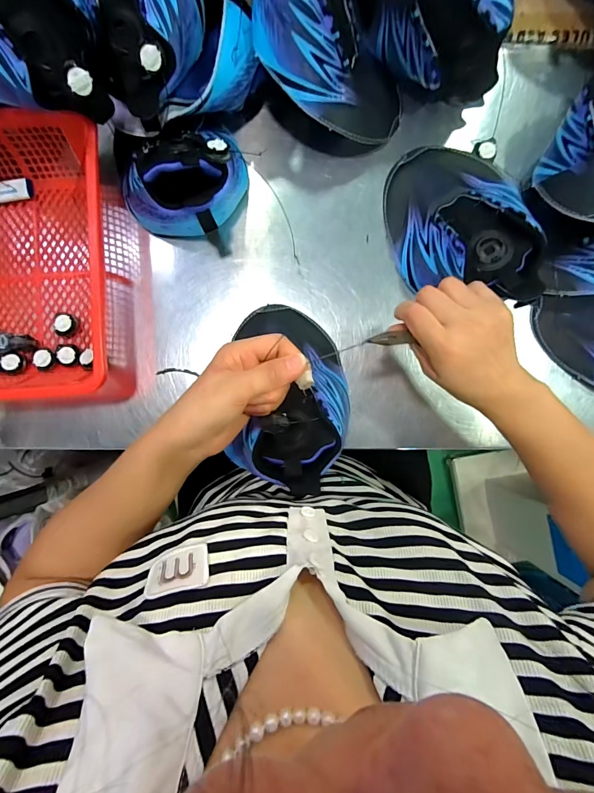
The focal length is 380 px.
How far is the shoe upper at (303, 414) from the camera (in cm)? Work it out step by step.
Opposite edges: (302, 312), (291, 493)
True size ≈ 19.3 cm
Size in pixels = √((302 - 291)² + (493 - 312)²) = 181 px
Distance = focal length × true size / size in pixels = 380 × 19.3 / 181 = 40.5 cm
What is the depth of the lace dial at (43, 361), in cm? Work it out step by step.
Opposite edges: (32, 360), (55, 360)
True size ≈ 2.8 cm
Size in pixels = 55 - 32 = 23 px
Distance = focal length × true size / size in pixels = 380 × 2.8 / 23 = 46.3 cm
